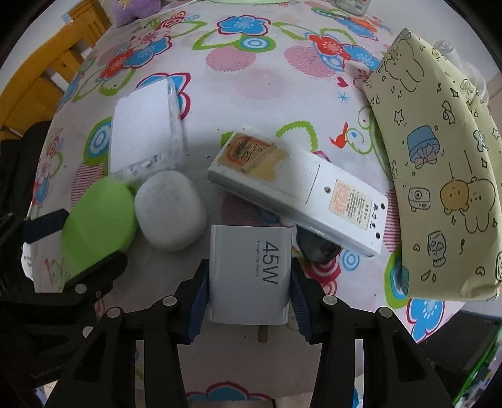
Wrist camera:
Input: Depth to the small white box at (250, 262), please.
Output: about 9.6 cm
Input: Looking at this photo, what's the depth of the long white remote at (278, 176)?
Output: about 11.1 cm
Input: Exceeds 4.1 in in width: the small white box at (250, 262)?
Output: no
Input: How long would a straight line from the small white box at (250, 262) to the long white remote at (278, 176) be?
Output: about 5.2 cm
